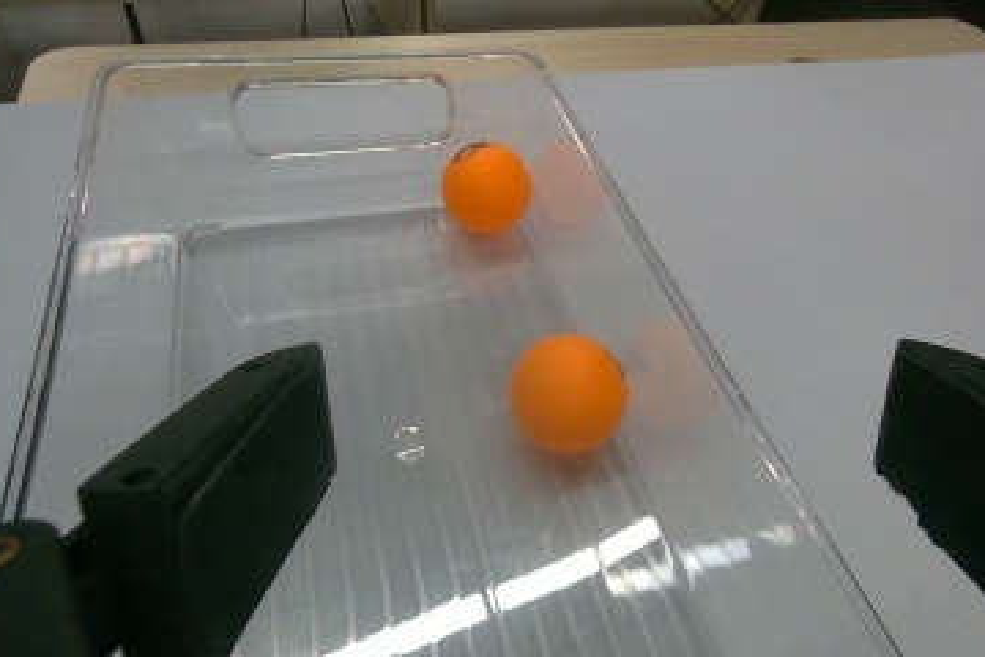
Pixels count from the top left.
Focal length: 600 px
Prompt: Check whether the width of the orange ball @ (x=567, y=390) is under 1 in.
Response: no

